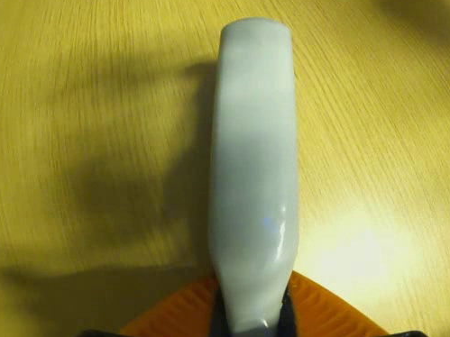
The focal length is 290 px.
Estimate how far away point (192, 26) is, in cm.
19.2
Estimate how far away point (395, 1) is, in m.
0.216
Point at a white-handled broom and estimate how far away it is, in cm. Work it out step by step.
Position in the image: (252, 157)
Edges: (209, 240), (298, 240)
Span in the image = 298 − 209 = 89 px
True span ≈ 3.5 cm
Distance from the camera = focal length × true span / span in the image = 290 × 3.5 / 89 = 11.4 cm
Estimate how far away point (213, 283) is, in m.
0.120
